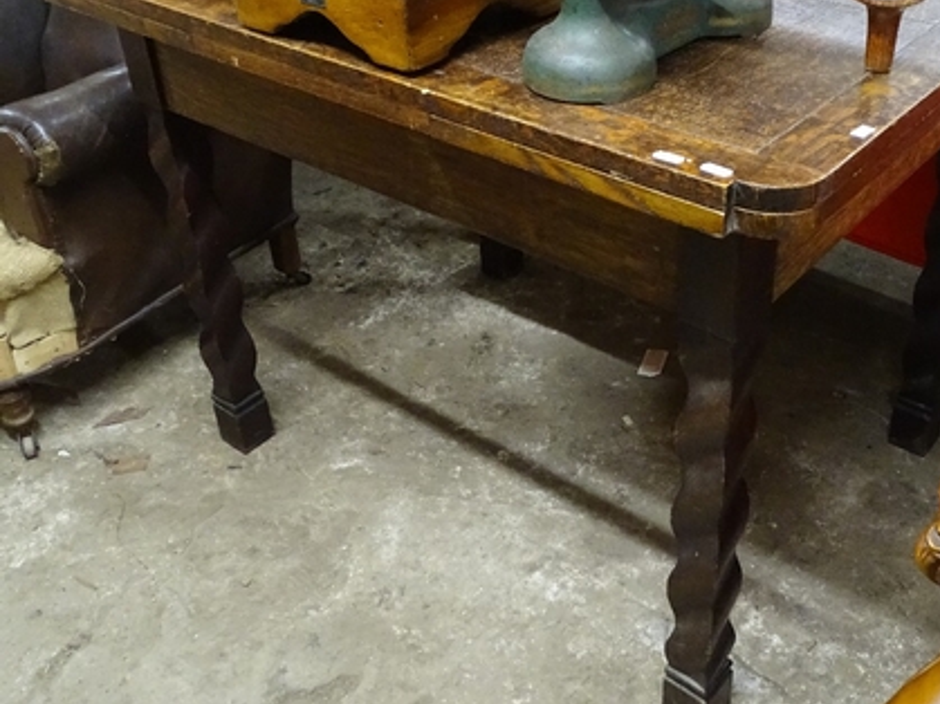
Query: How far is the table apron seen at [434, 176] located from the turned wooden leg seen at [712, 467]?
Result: 0.53 meters
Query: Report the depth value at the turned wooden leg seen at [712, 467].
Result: 2.13 meters
